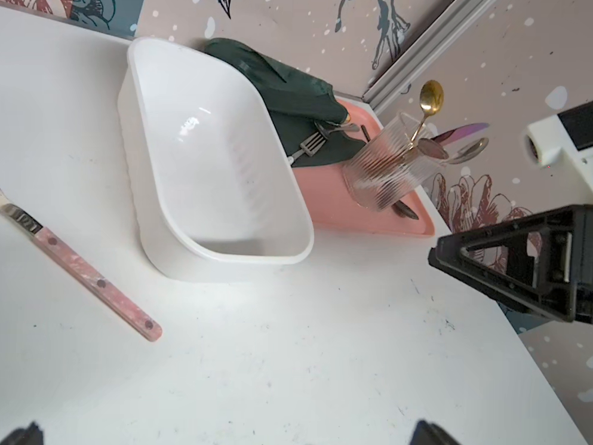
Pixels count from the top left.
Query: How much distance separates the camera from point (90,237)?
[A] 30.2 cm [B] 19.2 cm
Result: [A]
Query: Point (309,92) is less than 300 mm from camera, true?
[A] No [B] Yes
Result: [A]
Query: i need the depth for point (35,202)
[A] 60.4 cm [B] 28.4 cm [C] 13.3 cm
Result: [B]
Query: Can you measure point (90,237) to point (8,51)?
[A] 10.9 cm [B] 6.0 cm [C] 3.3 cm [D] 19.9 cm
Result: [D]
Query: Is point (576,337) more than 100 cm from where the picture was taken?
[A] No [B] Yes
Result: [A]
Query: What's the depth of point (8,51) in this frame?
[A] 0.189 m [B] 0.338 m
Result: [B]
